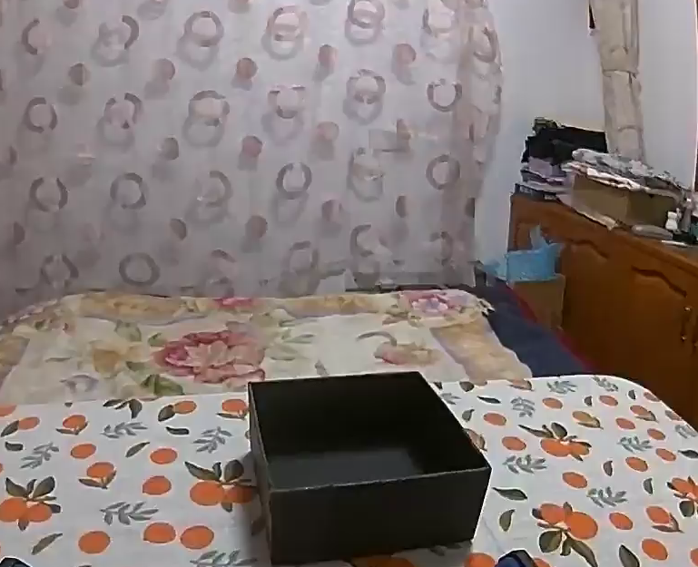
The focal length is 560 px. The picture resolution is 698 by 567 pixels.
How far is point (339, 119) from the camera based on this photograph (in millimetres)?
2191

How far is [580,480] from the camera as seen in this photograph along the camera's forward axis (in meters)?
0.384

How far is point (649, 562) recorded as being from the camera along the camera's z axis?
29.6 centimetres

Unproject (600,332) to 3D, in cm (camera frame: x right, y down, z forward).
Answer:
(90.7, 13.5, 186.5)

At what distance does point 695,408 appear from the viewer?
140.3cm

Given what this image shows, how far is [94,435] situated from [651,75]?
2421 millimetres

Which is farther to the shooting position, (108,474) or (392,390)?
(392,390)

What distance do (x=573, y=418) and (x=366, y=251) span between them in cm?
190.7

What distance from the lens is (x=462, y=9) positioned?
7.086 feet

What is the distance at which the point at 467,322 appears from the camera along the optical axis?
1.482 metres

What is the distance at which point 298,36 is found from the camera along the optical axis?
2066mm

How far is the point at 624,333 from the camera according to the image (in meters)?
1.738

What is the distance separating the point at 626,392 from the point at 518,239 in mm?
2015

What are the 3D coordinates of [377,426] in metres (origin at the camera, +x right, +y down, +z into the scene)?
(0.022, 0.106, 0.409)

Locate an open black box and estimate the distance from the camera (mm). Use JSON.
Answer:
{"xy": [376, 503], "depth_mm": 285}

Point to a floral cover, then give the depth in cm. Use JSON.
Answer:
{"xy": [249, 340], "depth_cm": 131.2}

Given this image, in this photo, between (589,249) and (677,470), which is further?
(589,249)

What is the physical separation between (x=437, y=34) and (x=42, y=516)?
90.43 inches

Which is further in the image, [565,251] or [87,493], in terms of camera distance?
[565,251]
